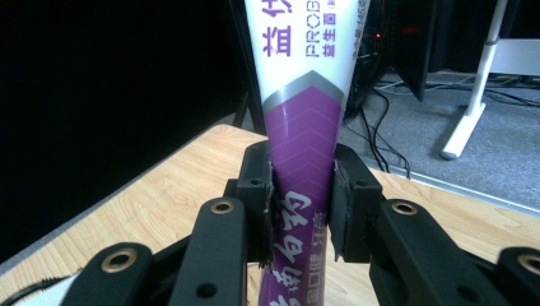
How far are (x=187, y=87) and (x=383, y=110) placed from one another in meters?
1.128

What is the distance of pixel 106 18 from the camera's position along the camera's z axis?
0.811 m

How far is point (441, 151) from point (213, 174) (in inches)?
46.26

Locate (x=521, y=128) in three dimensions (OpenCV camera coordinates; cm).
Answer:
(117.0, -11.8, 127.0)

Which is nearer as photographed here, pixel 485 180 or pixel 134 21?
pixel 134 21

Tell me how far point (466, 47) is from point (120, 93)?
73.33 inches

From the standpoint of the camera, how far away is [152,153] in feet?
3.545

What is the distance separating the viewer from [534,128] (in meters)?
1.255

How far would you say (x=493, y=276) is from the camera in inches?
2.37

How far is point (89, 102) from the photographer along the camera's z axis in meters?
0.847

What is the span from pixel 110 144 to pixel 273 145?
100.4 cm

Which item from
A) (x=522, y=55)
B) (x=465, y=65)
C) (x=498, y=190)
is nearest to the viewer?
(x=498, y=190)

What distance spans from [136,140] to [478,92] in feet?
4.978

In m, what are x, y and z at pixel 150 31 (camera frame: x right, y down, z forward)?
(-0.404, -0.419, 0.942)

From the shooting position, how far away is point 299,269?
0.304 ft

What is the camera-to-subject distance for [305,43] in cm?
7.5

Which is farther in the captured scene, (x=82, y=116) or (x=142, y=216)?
(x=82, y=116)

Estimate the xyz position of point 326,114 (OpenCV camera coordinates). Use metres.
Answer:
(0.017, -0.012, 0.081)

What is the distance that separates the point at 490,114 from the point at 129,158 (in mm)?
1704

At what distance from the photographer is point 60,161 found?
823 mm

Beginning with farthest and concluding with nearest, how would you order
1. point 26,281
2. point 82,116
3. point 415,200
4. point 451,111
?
1. point 451,111
2. point 82,116
3. point 26,281
4. point 415,200

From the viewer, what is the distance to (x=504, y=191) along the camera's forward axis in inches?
40.20

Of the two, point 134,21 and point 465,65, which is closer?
point 134,21
